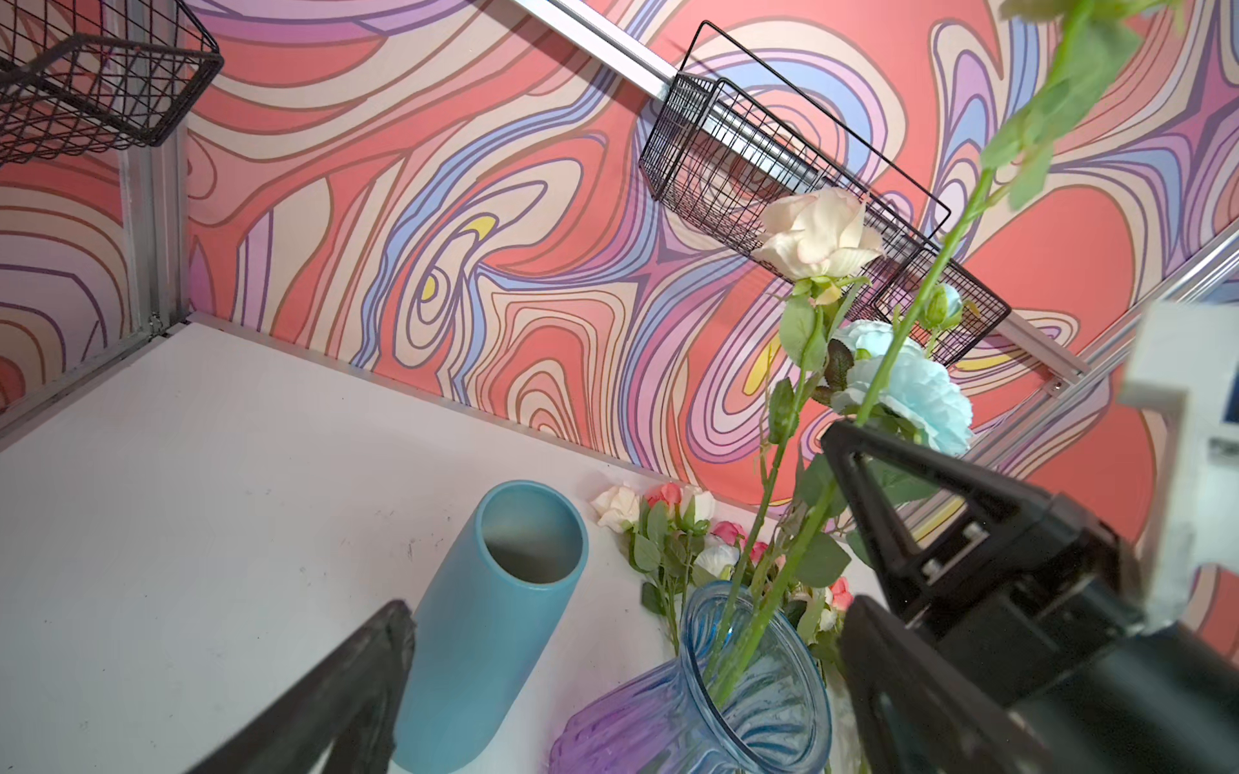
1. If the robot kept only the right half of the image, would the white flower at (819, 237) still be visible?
yes
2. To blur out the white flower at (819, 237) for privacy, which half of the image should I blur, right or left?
right
